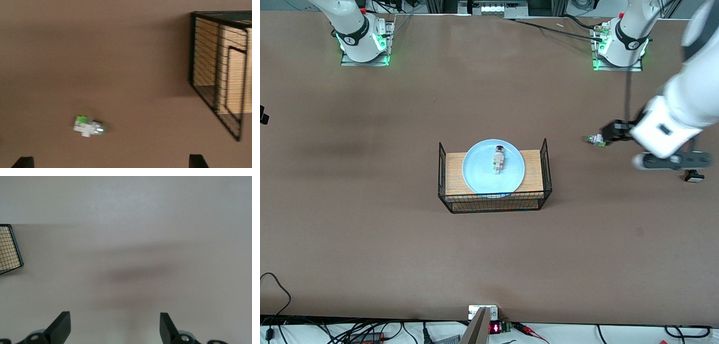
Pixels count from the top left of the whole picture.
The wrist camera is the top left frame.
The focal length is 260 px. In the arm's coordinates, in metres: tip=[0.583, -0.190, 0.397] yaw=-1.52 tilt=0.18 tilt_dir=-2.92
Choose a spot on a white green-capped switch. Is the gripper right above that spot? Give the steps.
White green-capped switch: at (88, 127)
Spot straight below the gripper: (118, 42)
Offset right in the image: about -0.069 m
Offset up in the image: about -0.175 m
Image right, in the arm's axes = (cos(yaw), sin(yaw)) = (cos(-1.52), sin(-1.52)) = (0.051, -0.999)
Image up, in the arm's axes = (-sin(yaw), cos(yaw)) = (0.999, 0.051)
Move = offset right * image right + offset up * image up = -0.069 * (0.051, -0.999) + (-0.175) * (0.999, 0.051) = (-0.178, 0.060) m
Target = tip + move = (0.583, -0.190) + (-0.178, 0.060) = (0.405, -0.130) m
Length of the move = sqrt((-0.178)^2 + 0.060^2) = 0.188 m
Lined up (within 0.02 m)? 0.188 >= 0.02, so no
